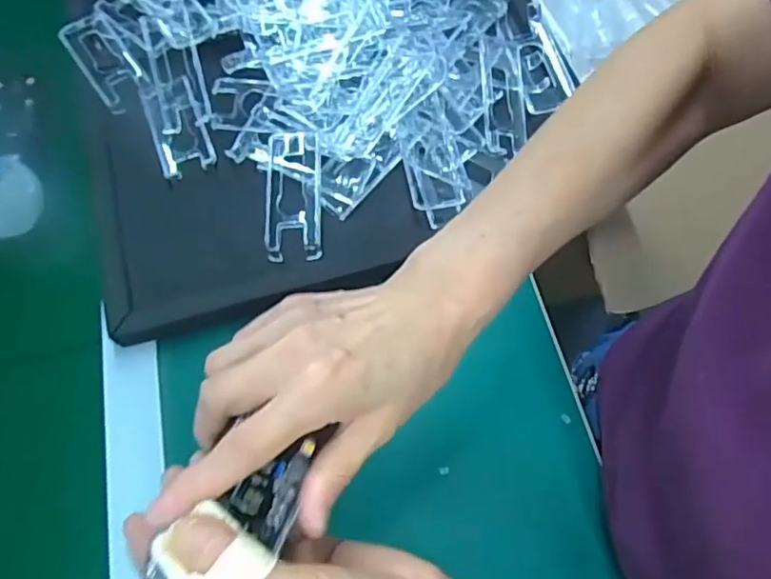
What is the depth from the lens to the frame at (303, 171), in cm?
47.9
